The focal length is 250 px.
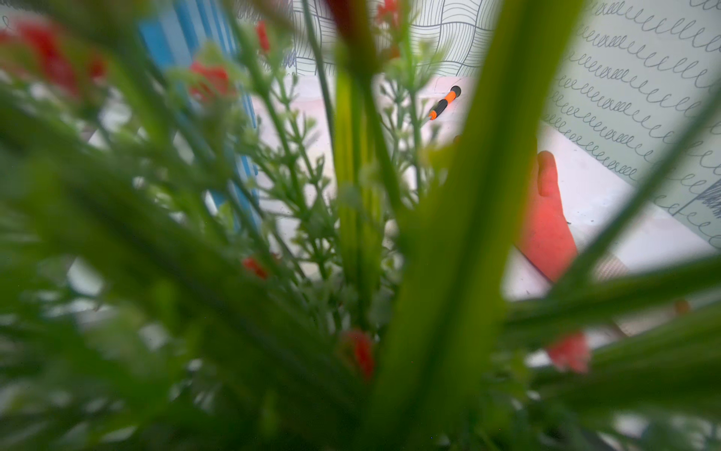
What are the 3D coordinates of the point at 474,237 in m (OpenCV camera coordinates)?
(0.021, 0.003, 0.045)

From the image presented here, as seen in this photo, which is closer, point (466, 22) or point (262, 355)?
point (262, 355)

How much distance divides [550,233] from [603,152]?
12.00 inches

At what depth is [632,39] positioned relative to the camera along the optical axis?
324mm

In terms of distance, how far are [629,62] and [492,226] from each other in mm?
480

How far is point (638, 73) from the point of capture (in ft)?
1.056

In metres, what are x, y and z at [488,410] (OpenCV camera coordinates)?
(0.038, 0.051, 0.073)

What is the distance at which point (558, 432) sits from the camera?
2.55 inches

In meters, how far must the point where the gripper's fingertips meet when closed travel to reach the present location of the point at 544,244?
0.167

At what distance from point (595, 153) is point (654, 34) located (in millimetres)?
137

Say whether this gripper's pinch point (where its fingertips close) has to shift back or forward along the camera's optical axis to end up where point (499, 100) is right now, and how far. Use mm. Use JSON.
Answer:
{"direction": "back", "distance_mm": 56}

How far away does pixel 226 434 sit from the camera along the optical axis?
70 millimetres

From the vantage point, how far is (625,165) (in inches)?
13.64

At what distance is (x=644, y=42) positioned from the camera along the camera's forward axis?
0.314m

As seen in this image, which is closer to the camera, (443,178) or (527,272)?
(443,178)

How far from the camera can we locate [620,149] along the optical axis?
0.350m

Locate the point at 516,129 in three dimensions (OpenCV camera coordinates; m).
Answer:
(0.027, -0.014, 0.042)

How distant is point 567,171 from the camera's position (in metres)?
0.289

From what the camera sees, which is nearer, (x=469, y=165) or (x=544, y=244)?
(x=469, y=165)

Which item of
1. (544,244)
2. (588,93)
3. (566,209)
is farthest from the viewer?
(588,93)

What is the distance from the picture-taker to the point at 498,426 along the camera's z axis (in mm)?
72

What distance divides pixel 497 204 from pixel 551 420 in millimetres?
58

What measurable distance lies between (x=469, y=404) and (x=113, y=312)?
8.8cm

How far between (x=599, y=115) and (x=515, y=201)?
1.573 ft

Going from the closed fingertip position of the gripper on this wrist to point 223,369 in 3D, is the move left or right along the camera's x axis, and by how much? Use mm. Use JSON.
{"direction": "left", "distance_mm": 30}

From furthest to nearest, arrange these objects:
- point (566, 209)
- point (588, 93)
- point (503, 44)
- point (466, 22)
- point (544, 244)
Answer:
point (466, 22) > point (588, 93) > point (566, 209) > point (544, 244) > point (503, 44)

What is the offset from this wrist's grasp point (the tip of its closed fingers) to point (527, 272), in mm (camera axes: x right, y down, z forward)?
(128, -15, 95)
